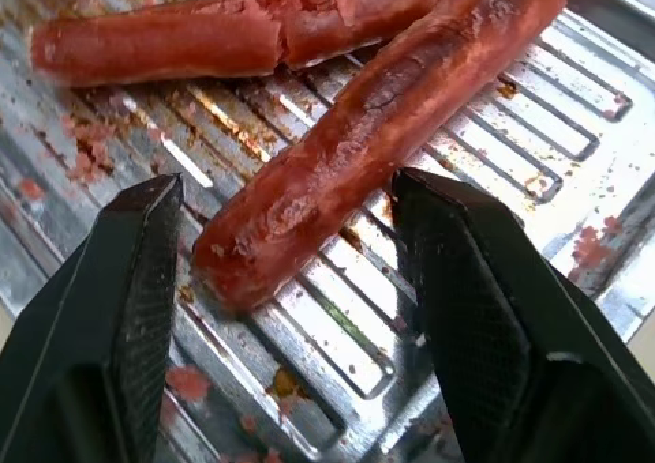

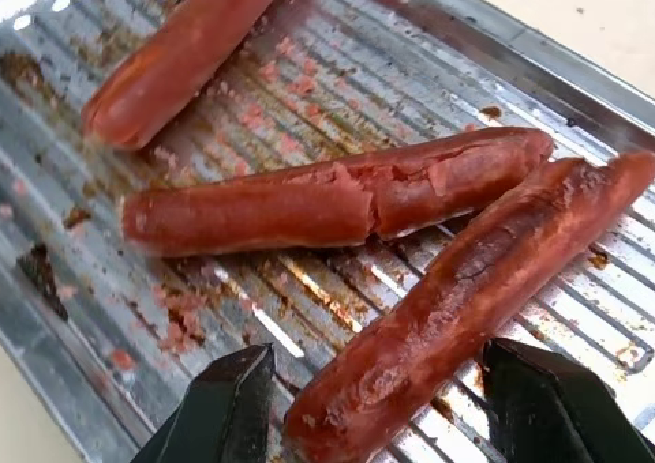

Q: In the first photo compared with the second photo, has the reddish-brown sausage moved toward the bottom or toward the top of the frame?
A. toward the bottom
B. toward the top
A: B.
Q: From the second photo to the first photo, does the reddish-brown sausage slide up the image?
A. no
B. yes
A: B.
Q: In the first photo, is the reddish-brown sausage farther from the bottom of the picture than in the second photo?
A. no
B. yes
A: B.
